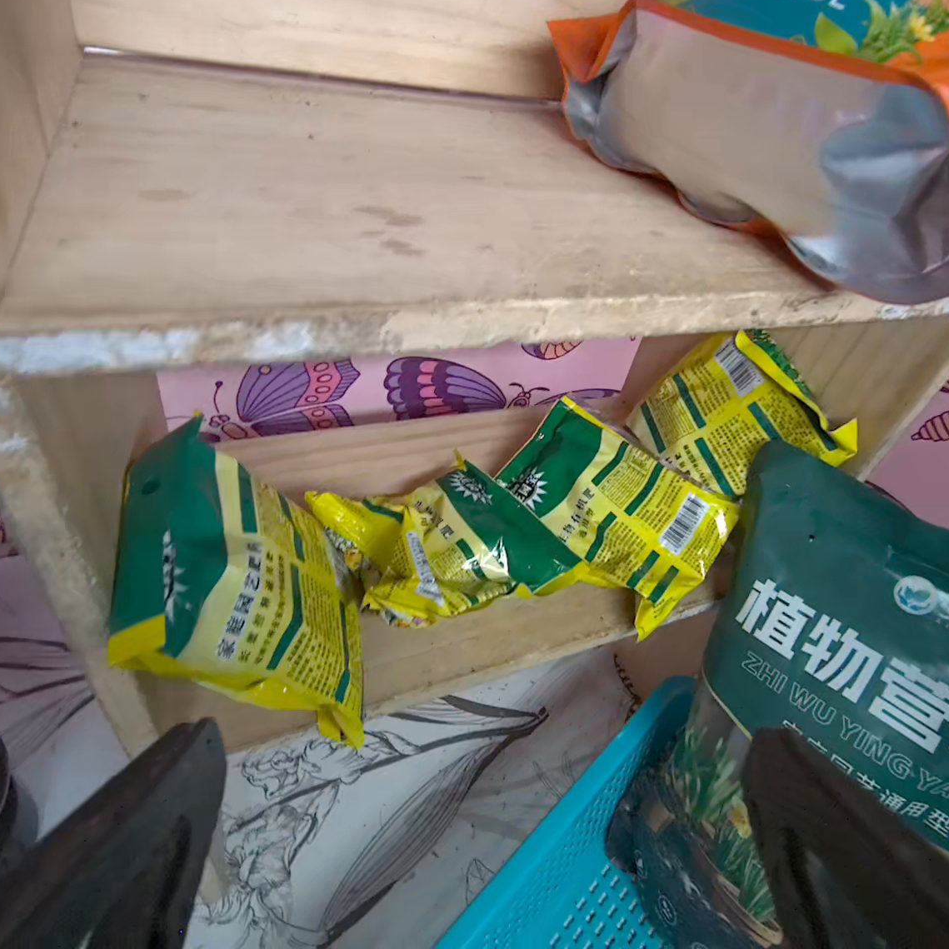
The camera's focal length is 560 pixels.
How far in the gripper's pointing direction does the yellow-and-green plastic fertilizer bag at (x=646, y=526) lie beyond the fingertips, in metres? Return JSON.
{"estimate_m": 0.229}
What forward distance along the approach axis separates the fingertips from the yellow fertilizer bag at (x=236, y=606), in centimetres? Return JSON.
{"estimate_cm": 10.0}
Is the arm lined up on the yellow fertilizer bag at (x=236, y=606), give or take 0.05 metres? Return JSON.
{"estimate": false}
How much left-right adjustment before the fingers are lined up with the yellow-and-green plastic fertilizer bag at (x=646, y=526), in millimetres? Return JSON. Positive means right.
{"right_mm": 102}
